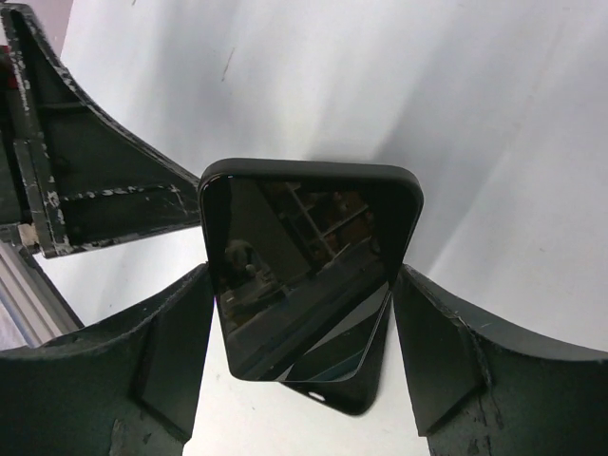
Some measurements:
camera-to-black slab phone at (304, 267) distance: 14.3 cm
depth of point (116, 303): 37.2 cm
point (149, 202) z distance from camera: 18.6 cm
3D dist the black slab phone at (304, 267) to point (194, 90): 22.2 cm
